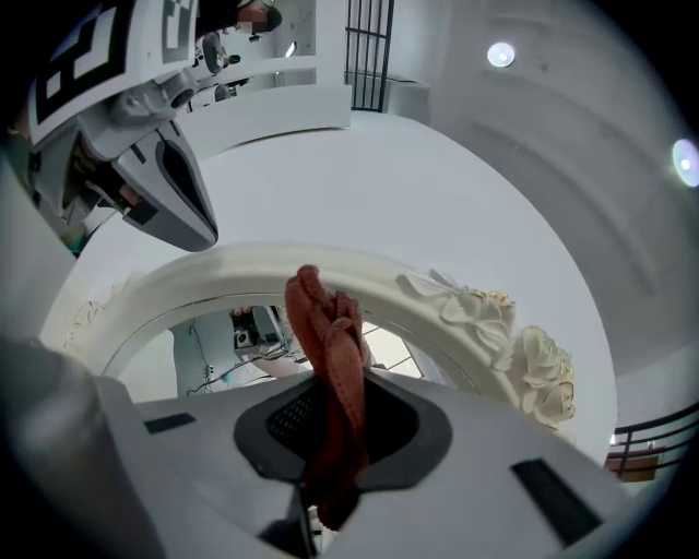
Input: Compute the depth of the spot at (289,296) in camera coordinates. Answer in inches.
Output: About 4.1 inches.
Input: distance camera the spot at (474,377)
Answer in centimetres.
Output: 11.4 centimetres from the camera.
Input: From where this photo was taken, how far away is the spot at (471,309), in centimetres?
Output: About 11.5 centimetres.
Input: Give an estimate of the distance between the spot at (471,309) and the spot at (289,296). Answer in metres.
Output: It comes to 0.138 metres.
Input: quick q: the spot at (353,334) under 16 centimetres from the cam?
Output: yes
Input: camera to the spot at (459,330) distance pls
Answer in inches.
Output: Its depth is about 4.5 inches.
